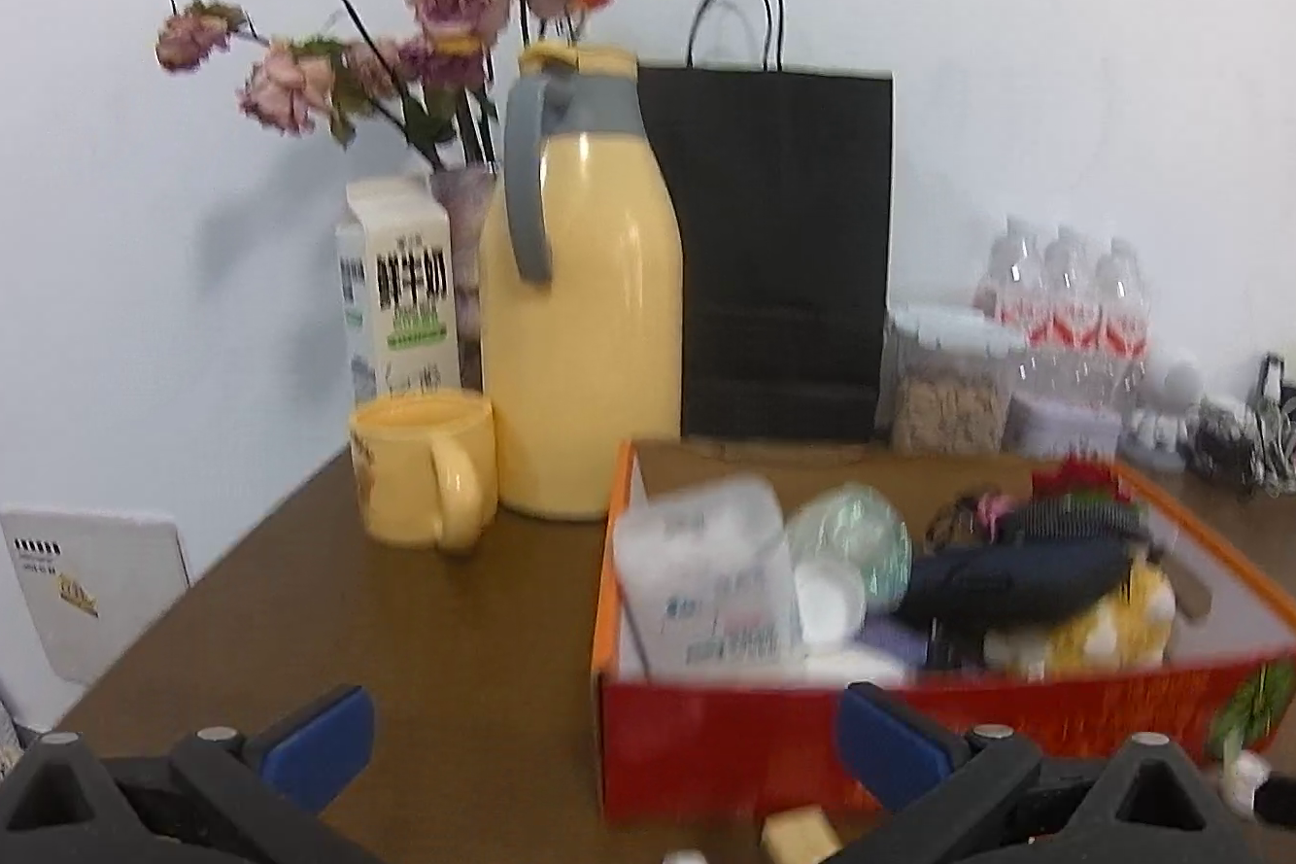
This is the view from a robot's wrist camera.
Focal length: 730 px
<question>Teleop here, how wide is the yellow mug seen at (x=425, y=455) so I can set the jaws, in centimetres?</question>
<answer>about 9.1 centimetres</answer>
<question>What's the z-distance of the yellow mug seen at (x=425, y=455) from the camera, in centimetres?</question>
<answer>about 42.5 centimetres</answer>
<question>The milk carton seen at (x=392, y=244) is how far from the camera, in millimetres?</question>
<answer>about 506 millimetres</answer>
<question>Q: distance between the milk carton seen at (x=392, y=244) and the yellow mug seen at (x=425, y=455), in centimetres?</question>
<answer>about 19.4 centimetres</answer>
